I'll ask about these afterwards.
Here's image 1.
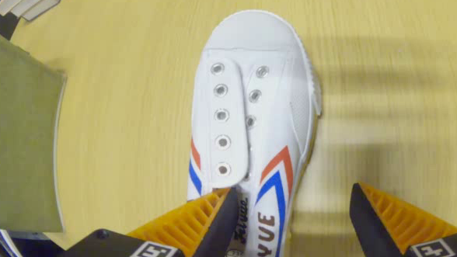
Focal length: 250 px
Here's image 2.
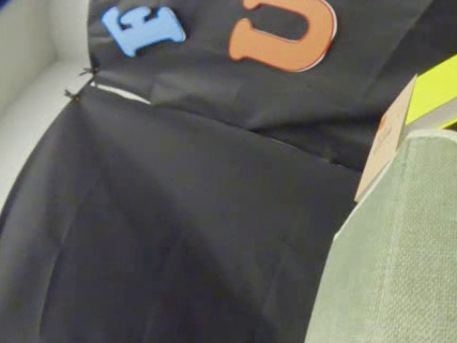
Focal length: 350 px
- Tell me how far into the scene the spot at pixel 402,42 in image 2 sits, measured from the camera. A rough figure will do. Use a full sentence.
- Relative to the camera, the spot at pixel 402,42 in image 2 sits at a depth of 27 inches.
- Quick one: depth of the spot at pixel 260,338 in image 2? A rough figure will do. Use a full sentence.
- The distance between the lens and the spot at pixel 260,338 in image 2 is 34 inches.
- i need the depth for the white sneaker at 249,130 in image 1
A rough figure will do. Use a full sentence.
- From where the picture was taken, the white sneaker at 249,130 in image 1 is about 6 inches away.
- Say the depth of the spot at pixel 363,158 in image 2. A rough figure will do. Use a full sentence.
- The distance from the camera to the spot at pixel 363,158 in image 2 is 41 inches.
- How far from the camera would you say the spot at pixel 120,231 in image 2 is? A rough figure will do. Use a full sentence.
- Along the camera's viewing axis, the spot at pixel 120,231 in image 2 is 43 inches out.
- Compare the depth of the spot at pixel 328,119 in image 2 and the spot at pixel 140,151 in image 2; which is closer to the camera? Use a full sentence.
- When the spot at pixel 328,119 in image 2 and the spot at pixel 140,151 in image 2 are compared by distance to the camera, the closer is the spot at pixel 328,119 in image 2.
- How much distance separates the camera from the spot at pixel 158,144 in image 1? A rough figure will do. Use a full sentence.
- The depth of the spot at pixel 158,144 in image 1 is 9 inches.
